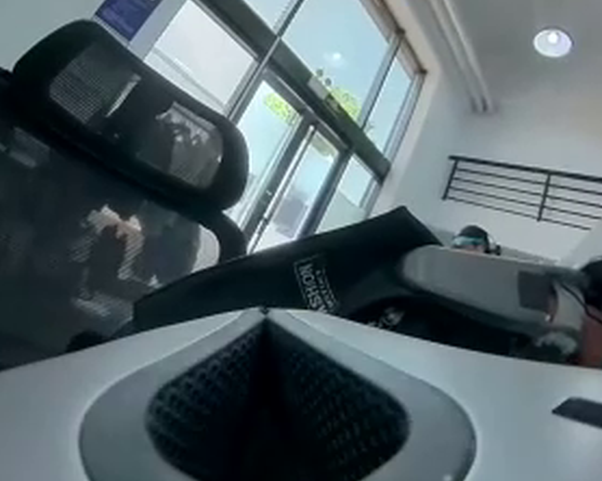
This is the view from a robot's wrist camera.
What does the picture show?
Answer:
A tilted view inside a bright room with white walls, showing a black mesh office chair, a black bag-like item with white lettering, tall windows with a door, and part of a pale gripper in the foreground.
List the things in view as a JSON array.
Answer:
["black mesh office chair", "black bag-like item with white lettering", "grey armrest-like object", "windows", "glass door", "black railing", "ceiling light", "blue sign", "pale gripper part"]
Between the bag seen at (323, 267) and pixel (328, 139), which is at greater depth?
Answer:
I think pixel (328, 139).
